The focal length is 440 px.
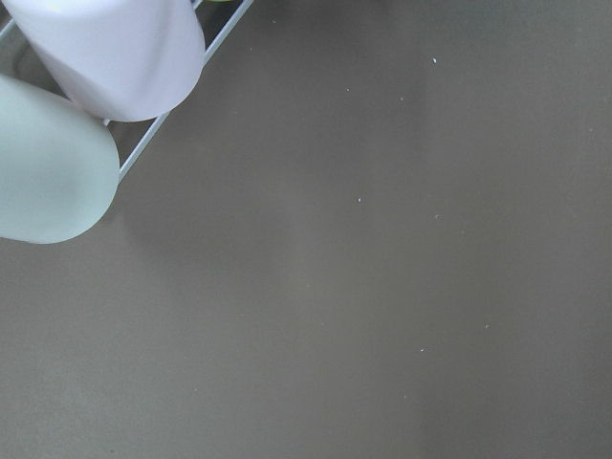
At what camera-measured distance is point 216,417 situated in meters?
0.34

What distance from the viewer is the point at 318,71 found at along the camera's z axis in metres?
0.31

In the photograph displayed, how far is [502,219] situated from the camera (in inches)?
13.35

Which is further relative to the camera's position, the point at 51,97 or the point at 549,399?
the point at 549,399

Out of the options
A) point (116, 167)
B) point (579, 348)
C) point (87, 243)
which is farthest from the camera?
point (579, 348)

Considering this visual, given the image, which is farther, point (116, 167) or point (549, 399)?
point (549, 399)

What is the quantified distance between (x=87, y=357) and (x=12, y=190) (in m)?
0.19

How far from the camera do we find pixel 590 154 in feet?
1.11

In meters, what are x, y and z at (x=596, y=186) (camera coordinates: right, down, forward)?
(0.223, -0.035, 0.342)

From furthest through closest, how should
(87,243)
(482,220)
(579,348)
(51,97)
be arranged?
1. (579,348)
2. (482,220)
3. (87,243)
4. (51,97)

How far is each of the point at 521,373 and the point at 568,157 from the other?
0.574ft

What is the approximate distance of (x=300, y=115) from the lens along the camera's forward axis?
31.4 cm

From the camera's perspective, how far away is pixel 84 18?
0.16m

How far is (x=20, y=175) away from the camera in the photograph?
7.12 inches

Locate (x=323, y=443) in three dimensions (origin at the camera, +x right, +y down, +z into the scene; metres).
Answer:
(0.014, 0.169, 0.355)

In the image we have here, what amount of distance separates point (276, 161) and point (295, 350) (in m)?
0.14

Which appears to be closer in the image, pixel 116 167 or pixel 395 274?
pixel 116 167

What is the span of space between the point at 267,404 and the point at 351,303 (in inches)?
4.05

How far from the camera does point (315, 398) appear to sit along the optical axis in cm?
34.8

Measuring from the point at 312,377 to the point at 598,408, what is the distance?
0.25m

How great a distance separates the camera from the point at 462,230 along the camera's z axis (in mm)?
338

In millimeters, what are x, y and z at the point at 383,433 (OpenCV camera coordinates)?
(62, 162, 358)

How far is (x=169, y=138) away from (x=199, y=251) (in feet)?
0.27
